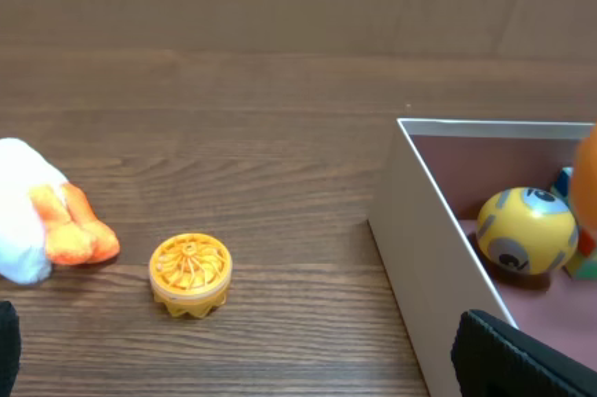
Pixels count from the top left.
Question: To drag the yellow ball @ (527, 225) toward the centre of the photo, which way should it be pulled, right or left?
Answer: left

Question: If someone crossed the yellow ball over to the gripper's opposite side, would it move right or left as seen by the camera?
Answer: left

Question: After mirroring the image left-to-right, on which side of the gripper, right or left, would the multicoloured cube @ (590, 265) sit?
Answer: left

